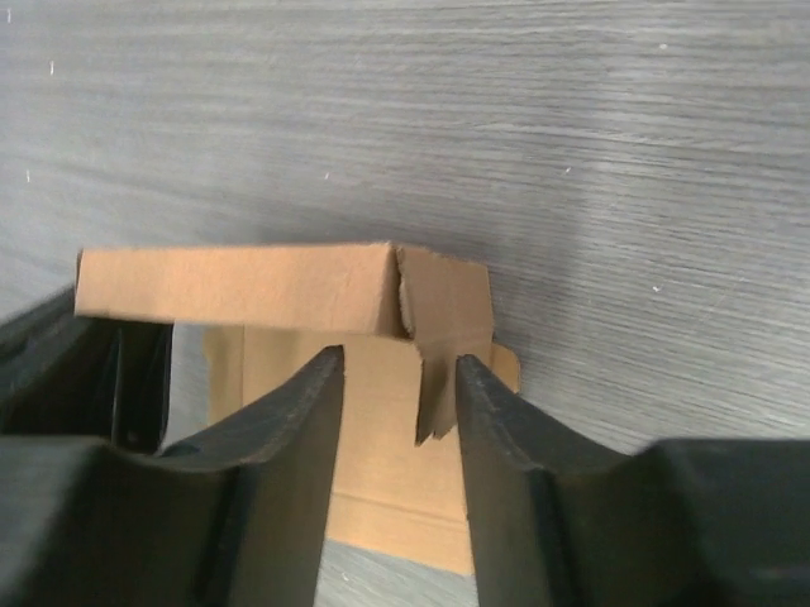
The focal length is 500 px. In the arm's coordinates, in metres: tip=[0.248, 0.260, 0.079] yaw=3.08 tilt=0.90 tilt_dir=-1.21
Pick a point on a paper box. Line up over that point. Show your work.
Paper box: pixel (406, 309)
Going straight down, the gripper lands at: (469, 336)
Error right in the picture ≈ 0.010 m, ignoring height (the point only appears left of the landing spot because of the viewpoint)
Error up in the picture ≈ 0.018 m
Picture right, in the arm's axes = (cos(yaw), sin(yaw)) = (cos(3.08), sin(3.08)) = (-0.998, 0.062)
Picture up, in the arm's axes = (-sin(yaw), cos(yaw)) = (-0.062, -0.998)
Move = error right × picture right + error up × picture up = 0.010 × (-0.998, 0.062) + 0.018 × (-0.062, -0.998) = (-0.011, -0.017) m
Goal = tip + move = (0.248, 0.260) + (-0.011, -0.017) = (0.237, 0.243) m
Distance to move = √((-0.011)² + (-0.017)²) = 0.02025 m
Lined up already (within 0.02 m)? 0.02025 ≥ 0.02, so no
